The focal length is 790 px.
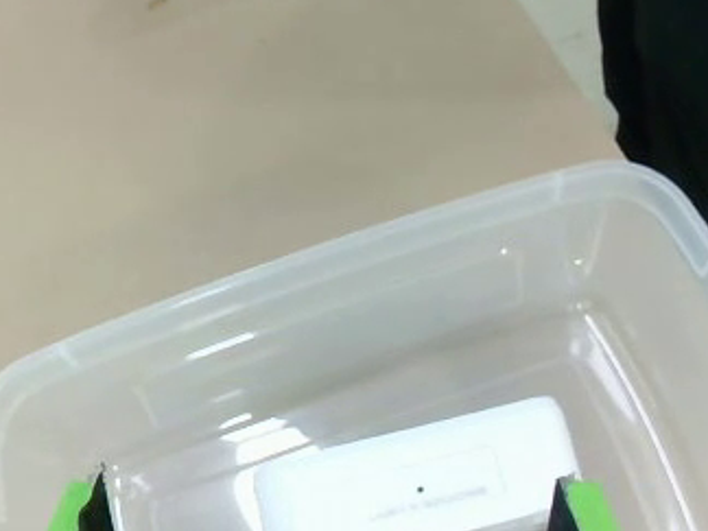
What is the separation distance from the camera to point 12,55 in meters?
0.552

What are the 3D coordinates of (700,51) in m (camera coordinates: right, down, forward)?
(0.311, -0.189, 0.646)

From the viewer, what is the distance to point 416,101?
0.494m

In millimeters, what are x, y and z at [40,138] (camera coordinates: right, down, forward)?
(-212, -87, 507)

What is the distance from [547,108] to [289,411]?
24.7 cm

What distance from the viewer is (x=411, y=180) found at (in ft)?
1.526

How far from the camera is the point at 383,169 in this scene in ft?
1.546

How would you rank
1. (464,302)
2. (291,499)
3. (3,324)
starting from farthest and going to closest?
(3,324)
(464,302)
(291,499)

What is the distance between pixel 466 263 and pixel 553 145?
0.152 metres

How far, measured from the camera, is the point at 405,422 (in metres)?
0.395

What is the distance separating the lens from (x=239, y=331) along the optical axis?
0.346 metres

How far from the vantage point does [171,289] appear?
44.3 centimetres

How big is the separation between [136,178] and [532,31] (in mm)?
281

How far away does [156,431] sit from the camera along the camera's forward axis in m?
0.384

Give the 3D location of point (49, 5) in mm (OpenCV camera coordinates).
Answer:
(-239, -208, 576)

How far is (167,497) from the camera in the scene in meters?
0.384

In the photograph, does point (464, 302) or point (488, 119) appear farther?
point (488, 119)

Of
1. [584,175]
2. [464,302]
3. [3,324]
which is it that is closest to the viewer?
[584,175]

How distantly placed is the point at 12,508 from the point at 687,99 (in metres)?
0.666

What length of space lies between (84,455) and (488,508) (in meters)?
0.201

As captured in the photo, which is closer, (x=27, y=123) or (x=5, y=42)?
(x=27, y=123)

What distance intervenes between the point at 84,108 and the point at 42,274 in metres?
0.129

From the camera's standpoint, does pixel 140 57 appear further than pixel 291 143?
Yes
